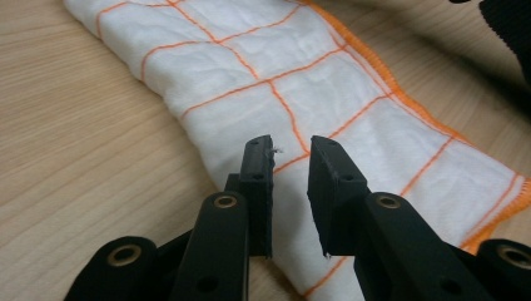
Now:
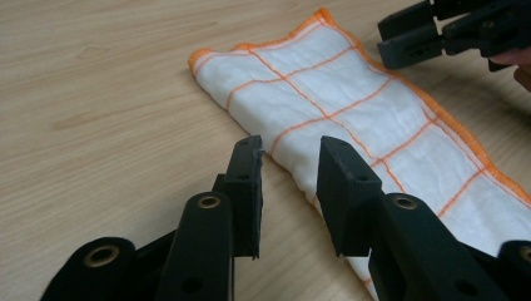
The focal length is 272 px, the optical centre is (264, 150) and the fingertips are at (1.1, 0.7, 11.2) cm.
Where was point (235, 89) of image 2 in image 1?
[102, 11]
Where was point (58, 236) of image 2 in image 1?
out of view
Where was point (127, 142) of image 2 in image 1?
out of view
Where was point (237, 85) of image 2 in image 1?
[105, 7]
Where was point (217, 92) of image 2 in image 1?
[86, 18]
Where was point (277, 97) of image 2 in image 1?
[153, 19]
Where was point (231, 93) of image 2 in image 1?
[97, 16]
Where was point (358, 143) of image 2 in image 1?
[246, 65]
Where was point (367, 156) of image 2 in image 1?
[254, 77]
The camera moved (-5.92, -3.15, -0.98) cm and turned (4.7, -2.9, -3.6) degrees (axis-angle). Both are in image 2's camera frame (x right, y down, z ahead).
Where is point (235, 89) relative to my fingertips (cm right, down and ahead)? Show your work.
Match in image 1: (102, 11)
Lens distortion: small
Without the rotation = (102, 11) rotated by (-4.7, 2.9, 3.6) degrees = (133, 33)
Disparity in x = 133 - 235 = -102 px
Pixels from centre = 133 - 264 = -131 px
Depth = (focal length * move right - pixels from centre * move ahead) / disparity = (272 * (-5.92) - (-131) * (-0.98)) / (-102) = (-1610.24 - 128.38) / (-102) = -1738.62 / (-102) = 17.0 cm
Right of the camera = (x - centre x) * depth / focal length = (235 - 264) * 17.0 / 272 = -1.8 cm
Down from the camera = (y - centre y) * depth / focal length = (89 - 150) * 17.0 / 272 = -3.8 cm
From the fingertips = (right, down, depth) - fingertips = (-1.8, -3.8, 17.0) - (1.1, 0.7, 11.2) = (-2.9, -4.5, 5.8) cm
Is that point where the fingertips would close? no
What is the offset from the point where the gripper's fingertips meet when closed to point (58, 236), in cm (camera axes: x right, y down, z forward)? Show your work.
Match in image 1: out of view, so can't triangulate
Depth by eye ≈ 12.0 cm
Right of the camera ≈ -9.2 cm
Down from the camera ≈ 3.9 cm
From the fingertips = (right, down, depth) - fingertips = (-9.2, 3.9, 12.0) - (1.1, 0.7, 11.2) = (-10.3, 3.2, 0.8) cm
Is that point where the fingertips would close? no
